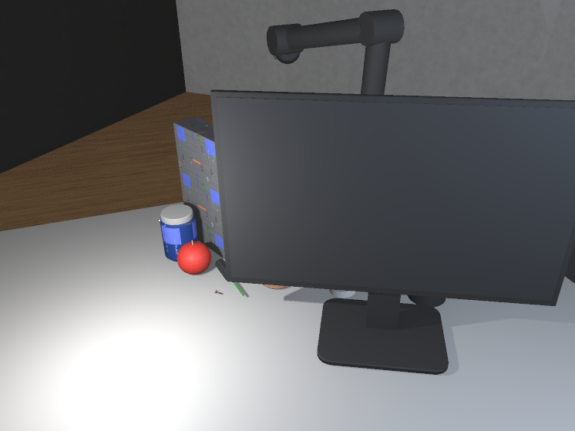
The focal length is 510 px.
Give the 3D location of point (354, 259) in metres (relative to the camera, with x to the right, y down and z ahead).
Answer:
(0.112, 0.073, 0.849)

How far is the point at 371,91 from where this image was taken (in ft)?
4.059

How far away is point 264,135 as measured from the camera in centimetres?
76.4

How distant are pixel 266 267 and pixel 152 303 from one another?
0.905 feet

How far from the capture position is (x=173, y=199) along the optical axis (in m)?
2.900

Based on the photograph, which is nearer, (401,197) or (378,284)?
(401,197)

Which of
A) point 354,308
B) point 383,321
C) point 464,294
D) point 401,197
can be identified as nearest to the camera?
point 401,197

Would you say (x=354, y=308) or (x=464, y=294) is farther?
(x=354, y=308)

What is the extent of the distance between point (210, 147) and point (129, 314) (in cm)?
35.8

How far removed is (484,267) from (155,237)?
0.751 meters

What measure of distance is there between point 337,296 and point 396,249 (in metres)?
0.234

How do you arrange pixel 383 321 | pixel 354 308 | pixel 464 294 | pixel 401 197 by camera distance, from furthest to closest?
pixel 354 308
pixel 383 321
pixel 464 294
pixel 401 197

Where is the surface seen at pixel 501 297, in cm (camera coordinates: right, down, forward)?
(35.3, 13.5, 84.5)

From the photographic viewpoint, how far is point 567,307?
3.226 ft

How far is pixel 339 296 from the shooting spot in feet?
3.346

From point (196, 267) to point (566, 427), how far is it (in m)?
0.704

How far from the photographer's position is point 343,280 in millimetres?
873

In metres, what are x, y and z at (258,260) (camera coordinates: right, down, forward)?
(-0.049, 0.076, 0.878)

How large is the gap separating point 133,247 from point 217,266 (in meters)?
0.232

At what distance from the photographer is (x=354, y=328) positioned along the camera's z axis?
3.049 ft

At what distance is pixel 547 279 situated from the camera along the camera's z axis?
32.09 inches

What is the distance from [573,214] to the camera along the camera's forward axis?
755mm

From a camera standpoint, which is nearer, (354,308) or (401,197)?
(401,197)
